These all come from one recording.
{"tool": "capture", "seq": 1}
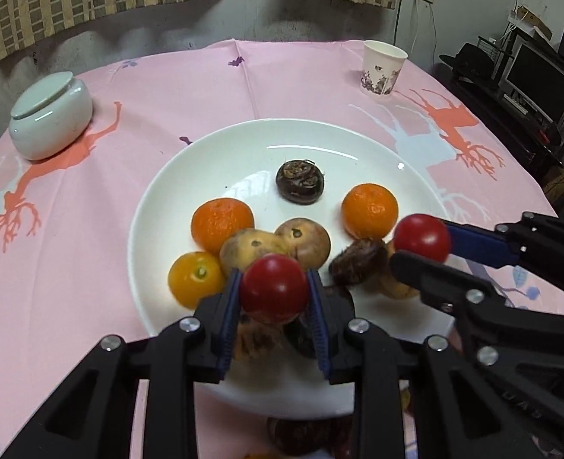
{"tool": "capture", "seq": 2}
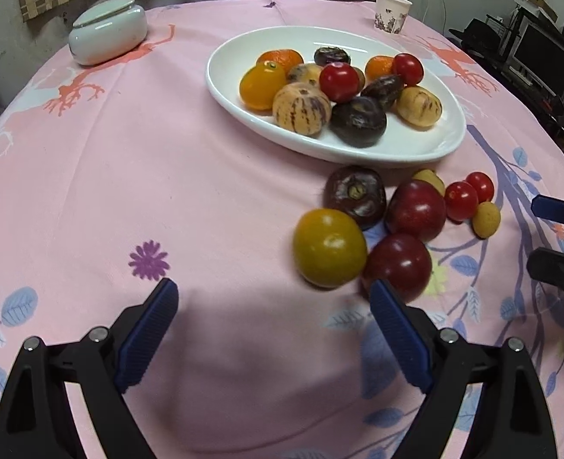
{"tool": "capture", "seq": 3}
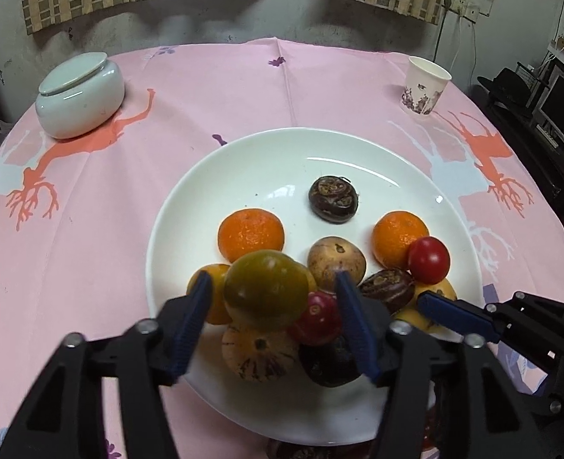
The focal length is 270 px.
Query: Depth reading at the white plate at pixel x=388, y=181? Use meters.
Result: 0.242 m, roughly.
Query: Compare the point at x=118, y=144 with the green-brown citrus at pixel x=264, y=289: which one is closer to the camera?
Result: It's the green-brown citrus at pixel x=264, y=289.
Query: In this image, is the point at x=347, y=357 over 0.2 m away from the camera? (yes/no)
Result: no
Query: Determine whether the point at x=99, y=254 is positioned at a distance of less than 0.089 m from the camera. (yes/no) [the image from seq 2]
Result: no
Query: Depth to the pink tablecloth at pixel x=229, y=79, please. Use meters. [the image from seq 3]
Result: 0.338 m or so.
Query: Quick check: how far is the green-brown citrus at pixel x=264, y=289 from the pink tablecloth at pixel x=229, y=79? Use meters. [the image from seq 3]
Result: 0.342 m or so.
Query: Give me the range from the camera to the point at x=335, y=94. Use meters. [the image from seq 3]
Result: Roughly 0.342 m.
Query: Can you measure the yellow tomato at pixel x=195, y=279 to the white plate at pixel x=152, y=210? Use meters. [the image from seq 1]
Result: Estimated: 0.079 m.
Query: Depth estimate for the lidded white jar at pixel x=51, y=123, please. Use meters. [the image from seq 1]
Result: The depth is 0.213 m.
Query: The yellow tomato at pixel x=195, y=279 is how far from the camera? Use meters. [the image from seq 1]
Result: It's 0.142 m away.
